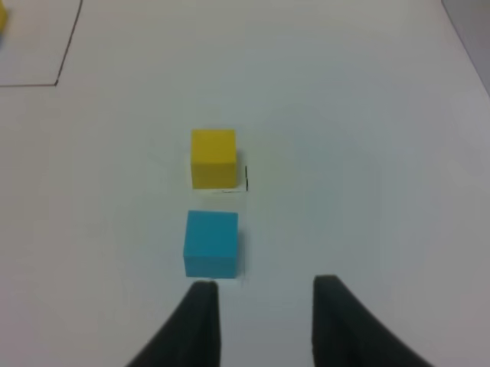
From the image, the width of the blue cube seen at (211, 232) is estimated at 1.6 in.
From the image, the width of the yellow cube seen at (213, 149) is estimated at 1.6 in.
